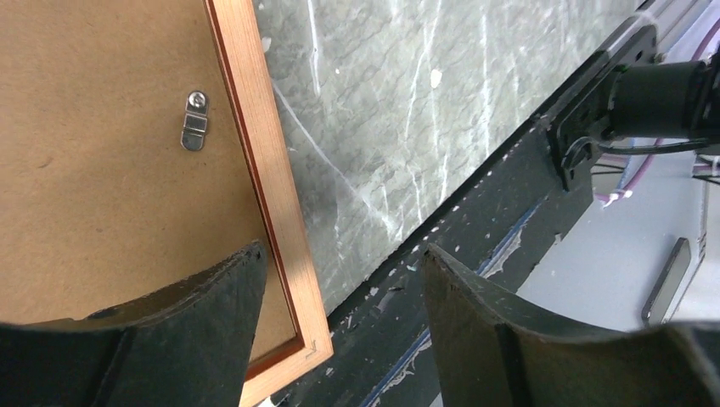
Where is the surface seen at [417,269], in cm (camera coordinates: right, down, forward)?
(3.8, 4.1, 23.9)

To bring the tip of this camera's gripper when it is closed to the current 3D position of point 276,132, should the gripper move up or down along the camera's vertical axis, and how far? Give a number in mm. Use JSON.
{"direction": "up", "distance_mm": 47}

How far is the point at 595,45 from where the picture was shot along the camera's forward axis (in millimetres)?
321

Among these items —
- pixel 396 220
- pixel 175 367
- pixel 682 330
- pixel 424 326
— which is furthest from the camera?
pixel 424 326

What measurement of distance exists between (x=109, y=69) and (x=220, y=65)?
1.45 inches

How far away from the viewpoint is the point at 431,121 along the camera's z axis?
0.223m

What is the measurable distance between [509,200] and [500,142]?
0.047m

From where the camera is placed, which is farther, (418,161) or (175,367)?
(418,161)

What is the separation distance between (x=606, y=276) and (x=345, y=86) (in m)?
0.415

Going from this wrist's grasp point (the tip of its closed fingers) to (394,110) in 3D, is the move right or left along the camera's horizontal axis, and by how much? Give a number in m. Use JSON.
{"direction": "right", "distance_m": 0.026}

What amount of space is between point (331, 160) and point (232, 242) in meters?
0.064

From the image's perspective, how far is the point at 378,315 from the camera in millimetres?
226

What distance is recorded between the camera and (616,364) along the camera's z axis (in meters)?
0.041

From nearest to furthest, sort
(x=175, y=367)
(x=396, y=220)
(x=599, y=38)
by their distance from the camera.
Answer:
(x=175, y=367) → (x=396, y=220) → (x=599, y=38)

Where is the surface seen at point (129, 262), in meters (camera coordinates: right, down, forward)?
(-0.085, 0.021, 0.134)

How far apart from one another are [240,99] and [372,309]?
0.144 m

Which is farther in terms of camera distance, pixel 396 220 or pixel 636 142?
pixel 636 142

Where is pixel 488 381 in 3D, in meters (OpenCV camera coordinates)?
(0.026, 0.035, 0.072)

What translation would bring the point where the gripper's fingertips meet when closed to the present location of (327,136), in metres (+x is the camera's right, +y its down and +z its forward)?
(-0.010, -0.052, 0.035)

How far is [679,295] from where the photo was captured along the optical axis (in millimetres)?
669

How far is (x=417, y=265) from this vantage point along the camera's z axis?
0.238 m

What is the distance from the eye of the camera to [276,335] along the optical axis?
0.577ft

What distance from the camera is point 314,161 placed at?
0.182 m

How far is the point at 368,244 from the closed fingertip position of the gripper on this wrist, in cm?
6.5

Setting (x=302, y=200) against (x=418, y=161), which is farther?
(x=418, y=161)

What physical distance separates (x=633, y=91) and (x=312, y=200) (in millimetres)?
299

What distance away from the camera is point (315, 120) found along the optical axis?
0.179 metres
